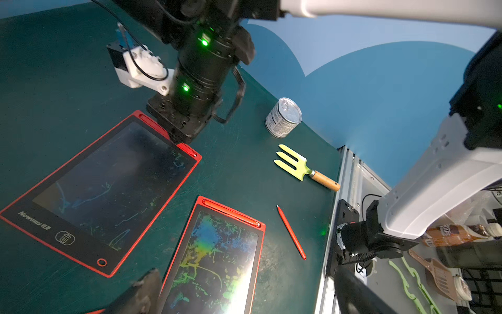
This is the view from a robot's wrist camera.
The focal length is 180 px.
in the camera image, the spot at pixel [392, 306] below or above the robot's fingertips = below
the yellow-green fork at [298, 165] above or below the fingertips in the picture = above
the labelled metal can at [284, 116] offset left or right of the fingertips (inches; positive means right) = 3.3
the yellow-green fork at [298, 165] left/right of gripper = right
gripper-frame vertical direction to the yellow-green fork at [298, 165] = down
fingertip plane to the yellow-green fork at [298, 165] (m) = 0.339
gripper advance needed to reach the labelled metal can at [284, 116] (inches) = 14.0
